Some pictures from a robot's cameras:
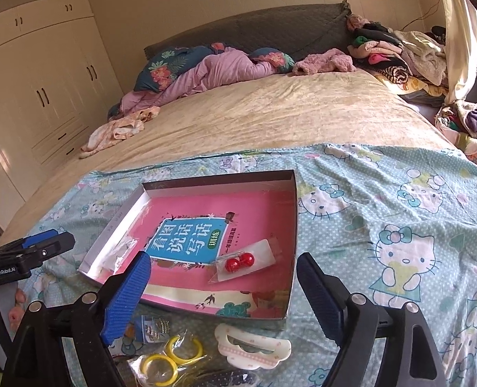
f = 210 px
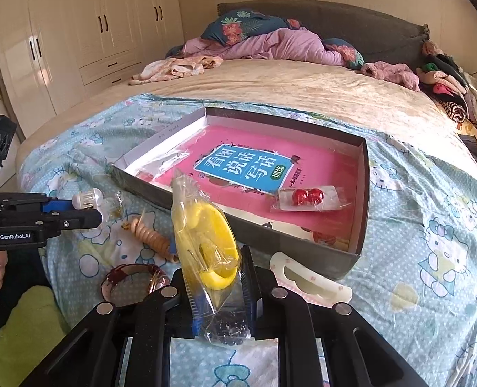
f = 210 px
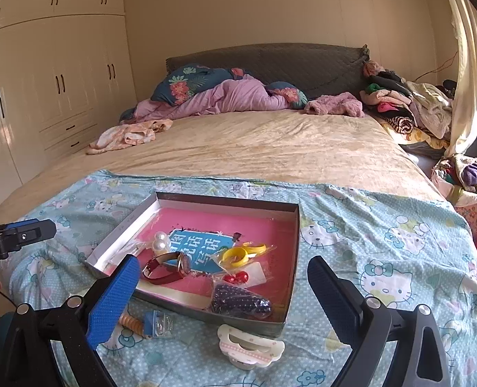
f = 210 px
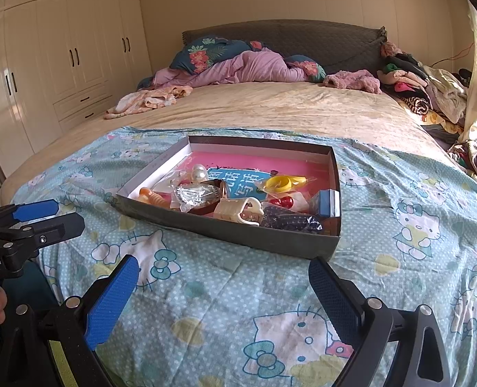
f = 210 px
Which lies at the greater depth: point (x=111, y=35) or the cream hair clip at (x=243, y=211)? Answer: point (x=111, y=35)
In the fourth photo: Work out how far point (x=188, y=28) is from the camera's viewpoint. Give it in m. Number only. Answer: 1.95
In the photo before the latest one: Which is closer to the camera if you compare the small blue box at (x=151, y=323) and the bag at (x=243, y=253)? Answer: small blue box
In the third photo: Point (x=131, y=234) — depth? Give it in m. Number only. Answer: 0.36
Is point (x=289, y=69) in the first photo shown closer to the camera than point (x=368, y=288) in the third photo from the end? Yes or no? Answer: No.
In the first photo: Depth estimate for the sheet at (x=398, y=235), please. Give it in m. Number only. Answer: 0.21
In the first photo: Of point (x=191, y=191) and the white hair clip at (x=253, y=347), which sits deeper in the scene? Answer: point (x=191, y=191)
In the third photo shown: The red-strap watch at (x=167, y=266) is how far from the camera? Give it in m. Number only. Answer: 0.30
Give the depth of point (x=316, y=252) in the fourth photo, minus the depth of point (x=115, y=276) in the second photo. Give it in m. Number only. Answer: 0.04
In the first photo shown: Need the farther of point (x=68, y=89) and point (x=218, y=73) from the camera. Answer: point (x=68, y=89)
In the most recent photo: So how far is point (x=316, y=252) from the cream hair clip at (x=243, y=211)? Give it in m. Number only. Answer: 0.09
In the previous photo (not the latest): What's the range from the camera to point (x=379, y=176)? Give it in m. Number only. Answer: 0.52
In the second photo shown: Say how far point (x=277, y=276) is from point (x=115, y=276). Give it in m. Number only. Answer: 0.15
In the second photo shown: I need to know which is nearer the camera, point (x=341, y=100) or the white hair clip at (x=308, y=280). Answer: white hair clip at (x=308, y=280)
